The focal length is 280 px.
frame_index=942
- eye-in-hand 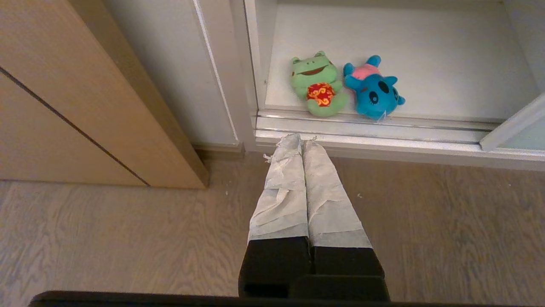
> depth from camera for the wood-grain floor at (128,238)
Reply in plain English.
27.9 in or so.
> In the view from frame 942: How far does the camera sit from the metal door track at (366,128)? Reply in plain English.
Close to 29.6 in.
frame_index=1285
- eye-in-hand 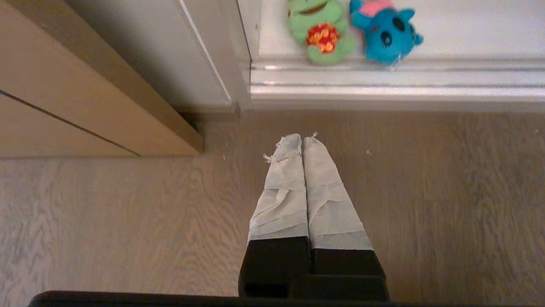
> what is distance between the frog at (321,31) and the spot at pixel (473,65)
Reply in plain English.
Around 14.8 in.
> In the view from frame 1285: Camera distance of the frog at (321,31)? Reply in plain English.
I'd estimate 23.5 in.
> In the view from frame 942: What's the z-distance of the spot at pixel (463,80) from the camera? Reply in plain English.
The spot at pixel (463,80) sits about 31.6 in away.
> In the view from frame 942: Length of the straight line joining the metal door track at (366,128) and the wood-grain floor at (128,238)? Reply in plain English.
About 27.3 in apart.
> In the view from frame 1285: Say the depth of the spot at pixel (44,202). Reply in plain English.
Close to 27.3 in.
